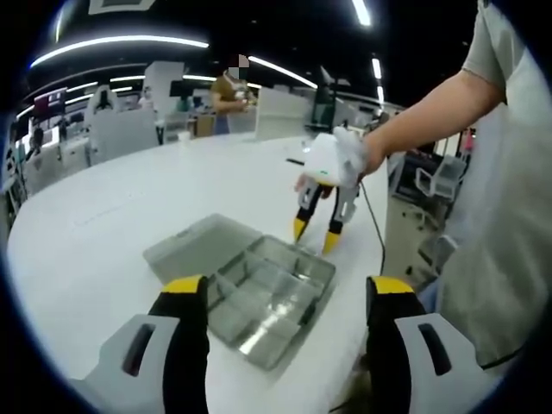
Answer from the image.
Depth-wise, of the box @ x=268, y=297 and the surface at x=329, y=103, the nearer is the box @ x=268, y=297.
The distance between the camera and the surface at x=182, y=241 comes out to 26.8 cm.
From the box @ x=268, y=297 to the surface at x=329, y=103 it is 227.9 cm.
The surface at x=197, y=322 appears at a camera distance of 6.8 cm.
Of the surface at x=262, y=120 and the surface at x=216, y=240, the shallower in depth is the surface at x=216, y=240.
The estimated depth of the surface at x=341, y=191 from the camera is 27.0 cm.
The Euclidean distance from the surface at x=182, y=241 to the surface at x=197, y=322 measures 23.7 cm.
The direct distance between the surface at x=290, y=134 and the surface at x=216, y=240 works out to 141.5 cm.
